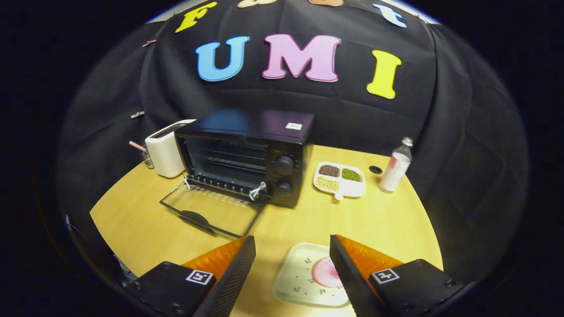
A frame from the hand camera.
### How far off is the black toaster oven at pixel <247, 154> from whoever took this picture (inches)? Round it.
19

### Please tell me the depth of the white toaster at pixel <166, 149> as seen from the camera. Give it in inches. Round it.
16

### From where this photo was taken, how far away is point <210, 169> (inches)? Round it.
19

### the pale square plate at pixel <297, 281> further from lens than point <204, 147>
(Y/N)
N

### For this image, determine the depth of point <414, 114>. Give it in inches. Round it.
26

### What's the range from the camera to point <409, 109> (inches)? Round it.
26

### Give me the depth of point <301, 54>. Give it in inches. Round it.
24

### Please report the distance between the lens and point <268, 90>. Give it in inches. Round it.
29

